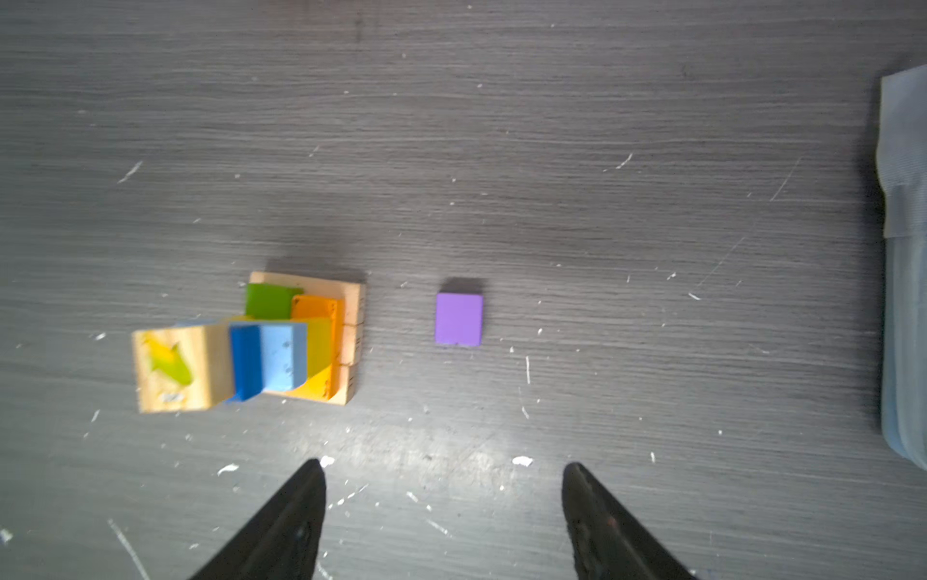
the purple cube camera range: 20 cm
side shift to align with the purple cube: 1 cm to the right
